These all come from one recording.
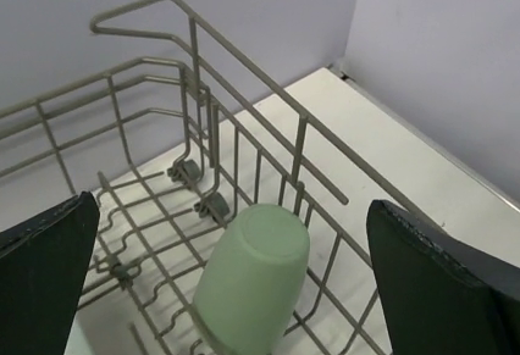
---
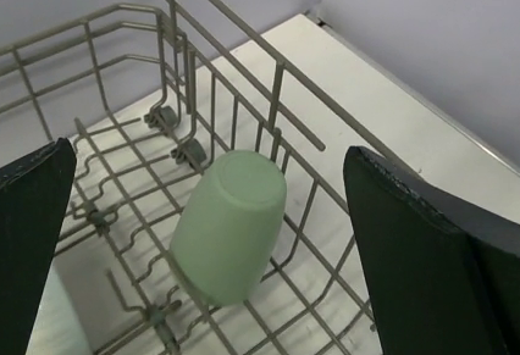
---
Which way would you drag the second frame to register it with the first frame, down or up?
down
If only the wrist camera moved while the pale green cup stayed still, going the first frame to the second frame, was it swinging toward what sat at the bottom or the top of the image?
the bottom
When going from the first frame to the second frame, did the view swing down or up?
down
